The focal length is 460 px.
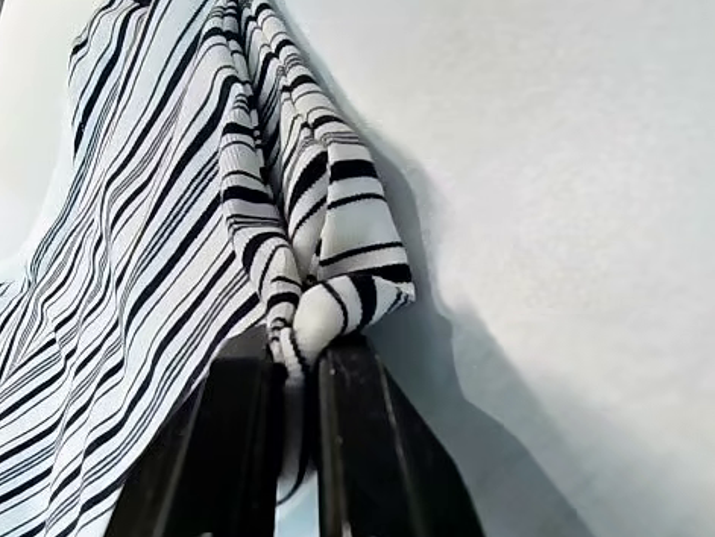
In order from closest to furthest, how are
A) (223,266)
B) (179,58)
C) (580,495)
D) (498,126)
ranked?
(580,495) → (498,126) → (223,266) → (179,58)

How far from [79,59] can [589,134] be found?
0.919 ft

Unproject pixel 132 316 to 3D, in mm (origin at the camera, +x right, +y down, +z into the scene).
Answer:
(-86, 18, 168)

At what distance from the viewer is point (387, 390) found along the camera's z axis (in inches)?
2.72

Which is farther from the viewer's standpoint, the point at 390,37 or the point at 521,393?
the point at 390,37

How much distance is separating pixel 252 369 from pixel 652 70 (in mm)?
82

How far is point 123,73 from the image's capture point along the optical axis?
215mm

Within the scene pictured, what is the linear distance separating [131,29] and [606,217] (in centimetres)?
22.2

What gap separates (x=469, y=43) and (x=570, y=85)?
0.085ft

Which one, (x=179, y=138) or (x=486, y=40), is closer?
(x=486, y=40)

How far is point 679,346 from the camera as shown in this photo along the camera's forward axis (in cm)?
7.3

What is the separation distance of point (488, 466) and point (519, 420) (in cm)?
1.0

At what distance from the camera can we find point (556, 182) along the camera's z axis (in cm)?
8.8

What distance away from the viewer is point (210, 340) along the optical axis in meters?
0.129

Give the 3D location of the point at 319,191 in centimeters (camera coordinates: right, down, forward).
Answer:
(-0.9, -1.8, 11.0)

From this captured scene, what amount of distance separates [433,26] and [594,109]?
0.149 feet

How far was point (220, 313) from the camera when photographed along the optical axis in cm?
12.8

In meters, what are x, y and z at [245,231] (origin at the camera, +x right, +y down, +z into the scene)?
(-0.029, -0.009, 0.116)

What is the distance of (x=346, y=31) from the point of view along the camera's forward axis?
0.433 feet

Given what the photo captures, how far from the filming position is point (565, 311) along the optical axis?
0.269 feet

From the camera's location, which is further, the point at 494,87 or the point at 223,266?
the point at 223,266

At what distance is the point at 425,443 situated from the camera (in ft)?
0.201

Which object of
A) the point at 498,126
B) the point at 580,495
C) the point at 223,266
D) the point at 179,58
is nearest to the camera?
the point at 580,495
